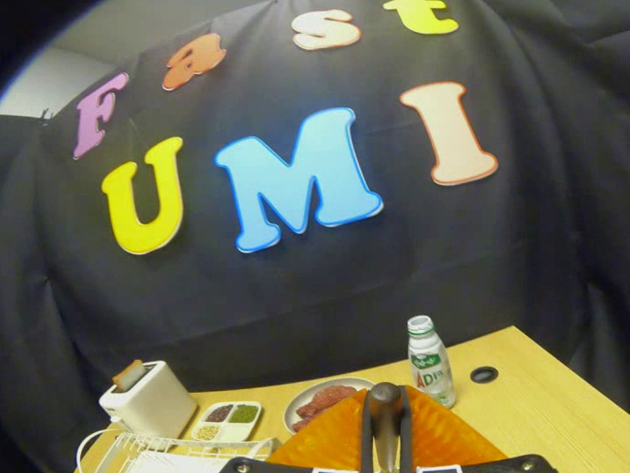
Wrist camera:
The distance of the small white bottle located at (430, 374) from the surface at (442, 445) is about 33.8 cm.
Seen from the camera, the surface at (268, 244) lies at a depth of 69.2 cm.
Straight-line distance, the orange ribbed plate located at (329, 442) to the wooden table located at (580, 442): 38.6 cm.
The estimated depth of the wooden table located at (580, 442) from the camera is 16.6 cm.
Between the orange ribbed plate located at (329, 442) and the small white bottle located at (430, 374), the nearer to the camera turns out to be the orange ribbed plate.
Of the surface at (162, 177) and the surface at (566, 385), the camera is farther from the surface at (162, 177).
